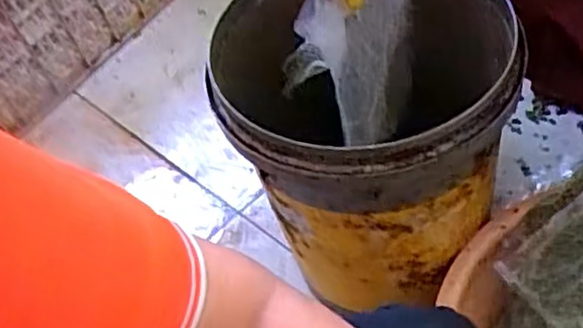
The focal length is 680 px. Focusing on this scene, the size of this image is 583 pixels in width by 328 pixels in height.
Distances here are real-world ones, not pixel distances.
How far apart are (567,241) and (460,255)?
132 millimetres

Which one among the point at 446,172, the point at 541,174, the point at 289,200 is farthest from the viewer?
the point at 541,174

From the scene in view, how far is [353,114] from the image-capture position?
0.748 meters

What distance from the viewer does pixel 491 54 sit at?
0.765 meters

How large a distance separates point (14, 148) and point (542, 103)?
0.937 metres

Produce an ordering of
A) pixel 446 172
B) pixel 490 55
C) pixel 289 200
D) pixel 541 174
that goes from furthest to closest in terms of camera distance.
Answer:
1. pixel 541 174
2. pixel 490 55
3. pixel 289 200
4. pixel 446 172

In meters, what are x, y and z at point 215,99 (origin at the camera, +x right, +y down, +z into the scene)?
(-0.067, -0.058, 0.657)

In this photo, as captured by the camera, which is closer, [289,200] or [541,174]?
[289,200]

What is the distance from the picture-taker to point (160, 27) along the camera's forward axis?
1.314 meters

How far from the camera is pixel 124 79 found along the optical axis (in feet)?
4.070

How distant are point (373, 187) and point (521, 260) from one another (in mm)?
203

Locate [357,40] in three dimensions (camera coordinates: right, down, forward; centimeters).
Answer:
(6.7, -12.1, 68.2)

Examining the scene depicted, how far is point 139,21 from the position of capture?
131.5 centimetres

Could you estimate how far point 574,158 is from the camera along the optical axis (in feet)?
3.239

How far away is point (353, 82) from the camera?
717 millimetres

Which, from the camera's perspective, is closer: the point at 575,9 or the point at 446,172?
the point at 446,172

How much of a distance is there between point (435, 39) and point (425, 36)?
0.044 ft

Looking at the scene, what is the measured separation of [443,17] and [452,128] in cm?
23.3

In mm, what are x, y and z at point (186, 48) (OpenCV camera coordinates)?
(-180, -203, 1291)

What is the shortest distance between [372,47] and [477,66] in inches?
6.61

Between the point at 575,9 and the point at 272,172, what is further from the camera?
the point at 575,9

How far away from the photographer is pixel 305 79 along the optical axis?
30.74 inches

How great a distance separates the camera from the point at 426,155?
593 mm
